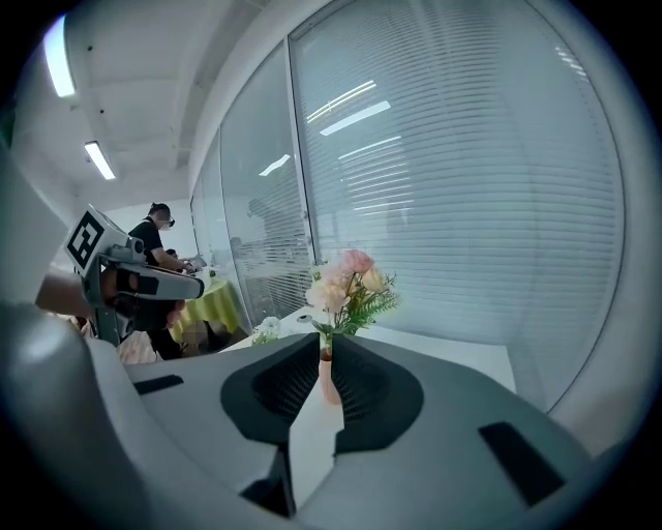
Question: What's nearer the camera in this picture, the spot at pixel (x=433, y=307) or the spot at pixel (x=236, y=136)?
Answer: The spot at pixel (x=433, y=307).

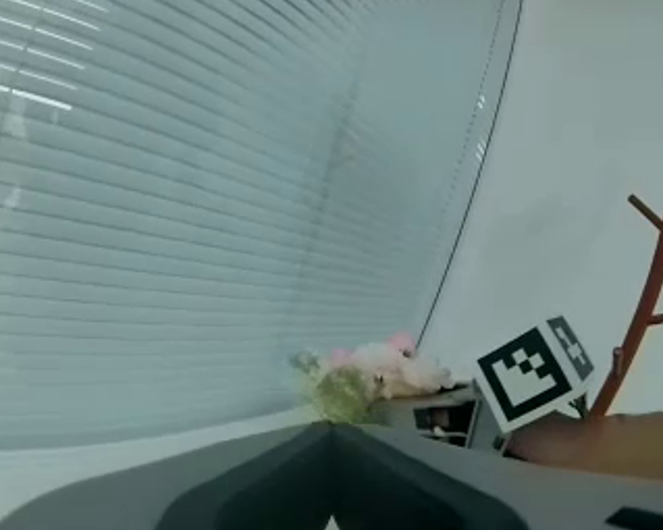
Question: What's nearer the camera in this picture, the spot at pixel (x=398, y=254) or the spot at pixel (x=314, y=5)?
Answer: The spot at pixel (x=314, y=5).

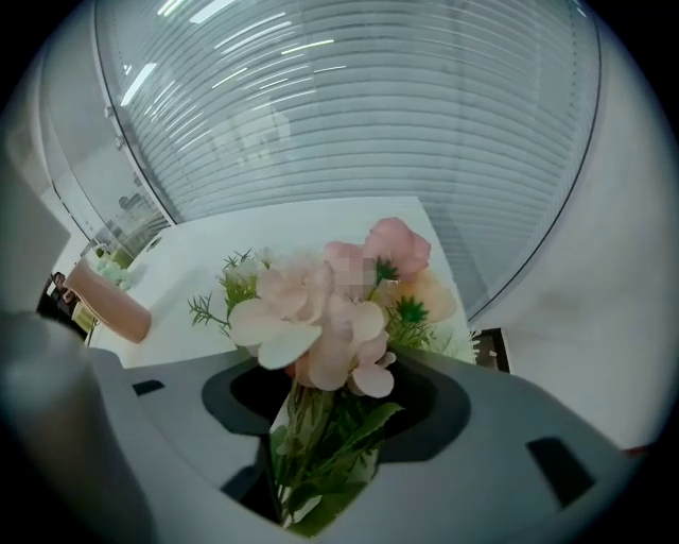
Question: What's nearer the camera in this picture, the spot at pixel (x=467, y=199) or the spot at pixel (x=190, y=276)?
Answer: The spot at pixel (x=190, y=276).

